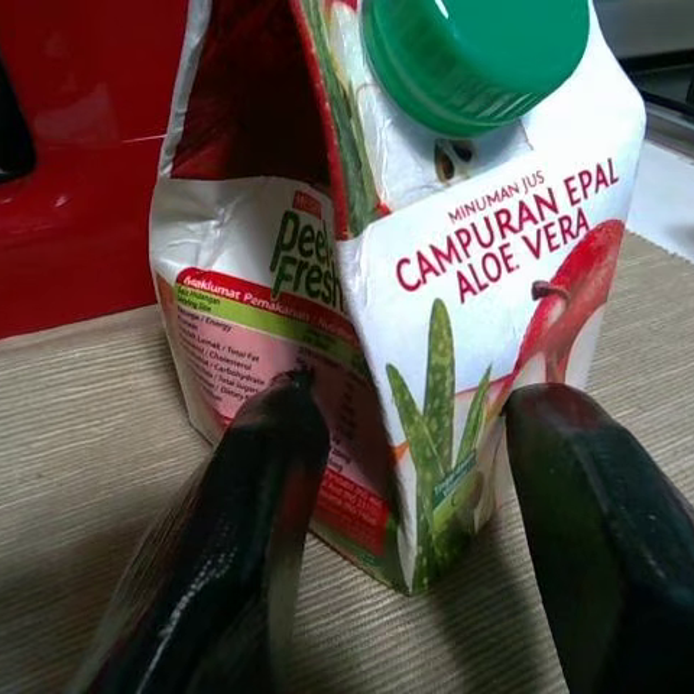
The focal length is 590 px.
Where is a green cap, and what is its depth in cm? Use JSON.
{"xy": [473, 58], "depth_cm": 7.2}
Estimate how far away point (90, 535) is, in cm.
12.1
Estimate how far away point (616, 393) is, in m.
0.15
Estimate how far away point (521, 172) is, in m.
0.10
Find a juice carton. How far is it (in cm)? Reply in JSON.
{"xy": [391, 302], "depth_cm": 8.5}
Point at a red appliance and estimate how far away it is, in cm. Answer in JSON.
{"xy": [32, 188], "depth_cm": 16.2}
